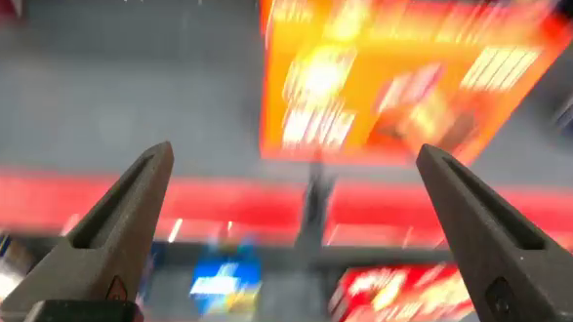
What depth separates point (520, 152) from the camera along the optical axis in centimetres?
27.8

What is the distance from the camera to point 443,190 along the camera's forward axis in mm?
108

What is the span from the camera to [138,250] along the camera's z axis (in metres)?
0.089

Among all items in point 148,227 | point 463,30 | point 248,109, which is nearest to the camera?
point 148,227

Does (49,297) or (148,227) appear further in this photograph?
(148,227)

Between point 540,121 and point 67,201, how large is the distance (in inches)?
16.40

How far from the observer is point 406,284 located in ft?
1.619

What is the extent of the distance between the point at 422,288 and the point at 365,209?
0.325m

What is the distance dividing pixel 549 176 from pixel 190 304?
1.734ft

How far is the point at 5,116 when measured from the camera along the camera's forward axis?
0.873ft

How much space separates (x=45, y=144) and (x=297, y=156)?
20.4cm

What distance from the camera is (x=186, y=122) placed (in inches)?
10.76

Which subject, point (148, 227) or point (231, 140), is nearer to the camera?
point (148, 227)

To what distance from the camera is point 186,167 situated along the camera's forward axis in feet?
0.796

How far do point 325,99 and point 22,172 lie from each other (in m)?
0.231

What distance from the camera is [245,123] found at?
0.277 meters

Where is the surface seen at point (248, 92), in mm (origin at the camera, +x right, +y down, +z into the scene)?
(-37, -66, 305)

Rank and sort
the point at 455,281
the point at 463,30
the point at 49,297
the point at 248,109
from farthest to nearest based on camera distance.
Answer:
1. the point at 455,281
2. the point at 248,109
3. the point at 463,30
4. the point at 49,297

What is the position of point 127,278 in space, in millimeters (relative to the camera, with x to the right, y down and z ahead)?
(-42, 31, 82)

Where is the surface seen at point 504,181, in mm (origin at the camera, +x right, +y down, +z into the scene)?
(170, 16, 255)

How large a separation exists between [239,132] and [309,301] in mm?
413

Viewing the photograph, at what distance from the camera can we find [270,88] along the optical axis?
0.701 feet

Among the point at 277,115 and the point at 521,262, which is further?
the point at 277,115
